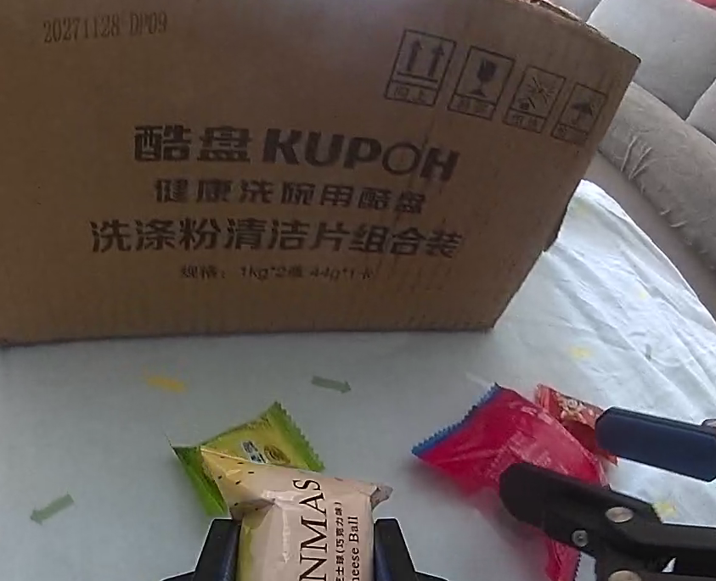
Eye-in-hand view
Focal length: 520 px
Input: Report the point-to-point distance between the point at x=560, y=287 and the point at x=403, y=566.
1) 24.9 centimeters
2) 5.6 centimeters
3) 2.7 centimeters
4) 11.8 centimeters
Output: 1
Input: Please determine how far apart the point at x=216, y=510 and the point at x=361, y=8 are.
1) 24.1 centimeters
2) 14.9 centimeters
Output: 2
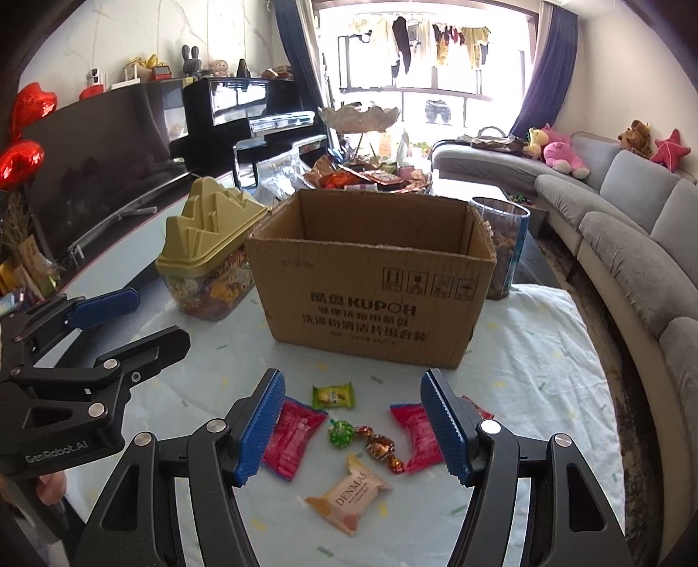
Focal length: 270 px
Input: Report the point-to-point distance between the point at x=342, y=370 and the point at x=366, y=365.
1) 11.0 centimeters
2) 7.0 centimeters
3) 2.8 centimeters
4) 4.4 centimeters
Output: 3
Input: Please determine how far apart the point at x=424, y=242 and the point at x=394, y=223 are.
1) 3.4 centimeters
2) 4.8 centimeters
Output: 2
